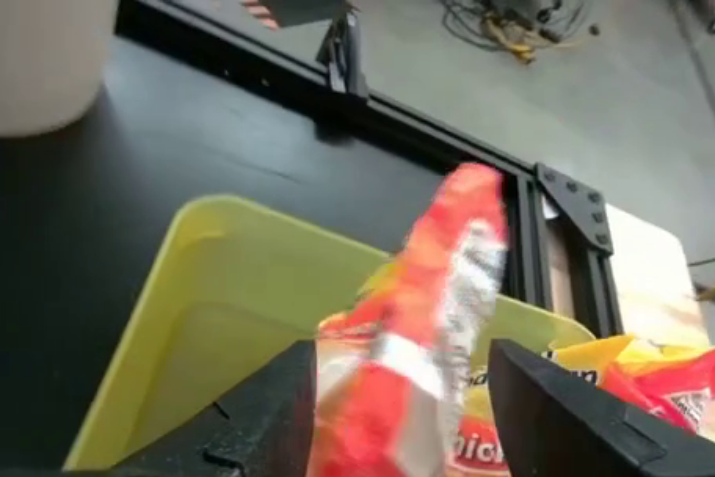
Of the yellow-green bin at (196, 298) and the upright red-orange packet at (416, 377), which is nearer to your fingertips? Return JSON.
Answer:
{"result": "upright red-orange packet"}
